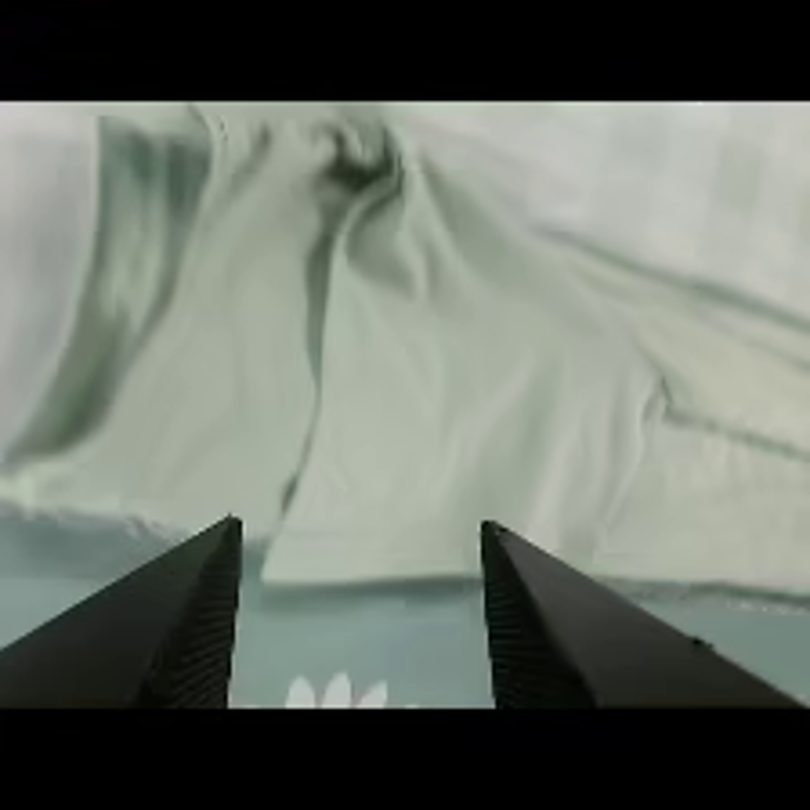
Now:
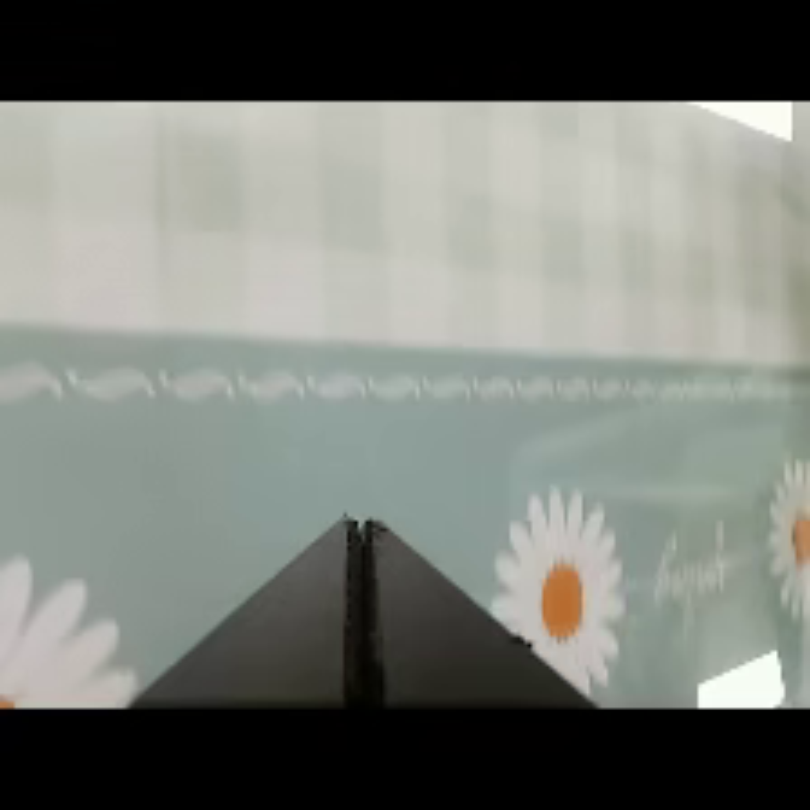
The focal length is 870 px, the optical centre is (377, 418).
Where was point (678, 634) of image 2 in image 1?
out of view
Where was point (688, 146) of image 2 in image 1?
out of view
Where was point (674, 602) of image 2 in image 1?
out of view
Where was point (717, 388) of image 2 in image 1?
out of view
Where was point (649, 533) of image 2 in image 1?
out of view
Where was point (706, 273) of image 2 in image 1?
out of view
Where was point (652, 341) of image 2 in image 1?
out of view
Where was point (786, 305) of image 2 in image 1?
out of view
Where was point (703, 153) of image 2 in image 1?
out of view
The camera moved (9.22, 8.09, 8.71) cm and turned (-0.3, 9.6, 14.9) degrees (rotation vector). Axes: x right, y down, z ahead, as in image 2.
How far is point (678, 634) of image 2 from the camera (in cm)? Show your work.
In image 1: out of view, so can't triangulate
Depth ≈ 54.3 cm
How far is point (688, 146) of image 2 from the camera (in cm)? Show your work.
In image 1: out of view, so can't triangulate
Depth ≈ 58.5 cm
